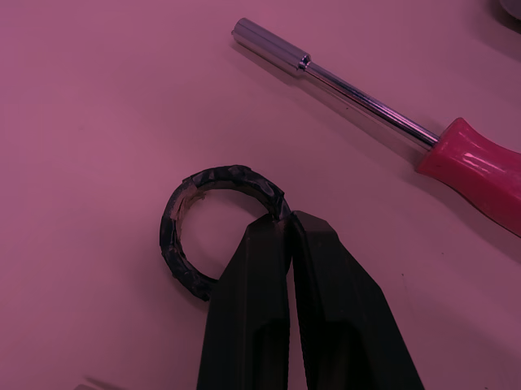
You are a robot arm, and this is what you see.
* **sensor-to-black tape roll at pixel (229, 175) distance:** 98 millimetres
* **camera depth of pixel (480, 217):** 106 millimetres
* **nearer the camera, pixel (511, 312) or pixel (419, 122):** Pixel (511, 312)
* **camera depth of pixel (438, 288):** 99 millimetres
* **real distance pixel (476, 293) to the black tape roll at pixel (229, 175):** 86 millimetres
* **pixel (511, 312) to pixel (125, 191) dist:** 130 millimetres
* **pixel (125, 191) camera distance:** 109 millimetres
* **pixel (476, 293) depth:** 98 millimetres
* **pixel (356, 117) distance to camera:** 118 millimetres
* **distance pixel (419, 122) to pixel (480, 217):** 40 millimetres
